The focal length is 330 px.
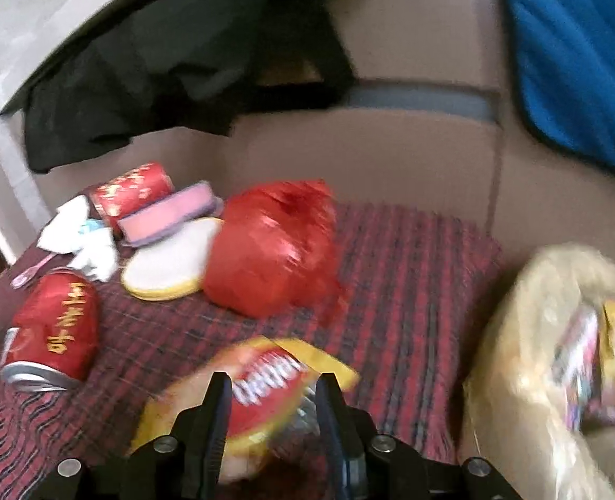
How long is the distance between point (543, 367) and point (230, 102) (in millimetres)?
273

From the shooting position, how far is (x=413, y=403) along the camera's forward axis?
146mm

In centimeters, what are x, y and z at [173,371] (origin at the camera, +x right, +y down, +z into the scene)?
(-8.4, 7.5, 18.1)

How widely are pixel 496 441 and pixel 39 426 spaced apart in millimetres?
290

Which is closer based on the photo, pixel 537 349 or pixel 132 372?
pixel 537 349

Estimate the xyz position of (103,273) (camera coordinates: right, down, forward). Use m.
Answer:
(-0.197, 0.017, 0.273)

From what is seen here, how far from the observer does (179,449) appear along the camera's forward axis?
6.6 centimetres

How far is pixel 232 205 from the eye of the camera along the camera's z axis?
8.26 inches

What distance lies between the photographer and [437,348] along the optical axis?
0.564ft

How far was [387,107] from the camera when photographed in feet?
0.823

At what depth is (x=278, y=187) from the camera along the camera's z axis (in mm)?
224

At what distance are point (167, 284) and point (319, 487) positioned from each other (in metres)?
0.180

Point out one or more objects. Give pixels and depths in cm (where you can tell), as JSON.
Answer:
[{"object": "trash bag", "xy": [592, 406]}, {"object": "yellow-and-red snack bag", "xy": [258, 400], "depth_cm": 12.5}, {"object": "plaid cloth", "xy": [407, 278], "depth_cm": 22.3}]

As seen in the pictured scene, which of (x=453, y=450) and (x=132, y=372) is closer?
(x=453, y=450)

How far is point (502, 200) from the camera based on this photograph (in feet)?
0.802

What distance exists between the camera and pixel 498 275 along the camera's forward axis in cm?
25.8

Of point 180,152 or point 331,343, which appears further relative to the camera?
point 180,152

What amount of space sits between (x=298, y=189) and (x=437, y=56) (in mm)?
154
